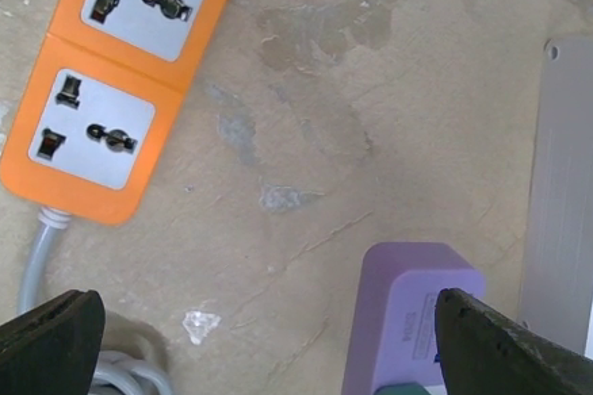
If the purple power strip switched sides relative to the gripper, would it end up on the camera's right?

no

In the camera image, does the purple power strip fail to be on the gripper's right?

no

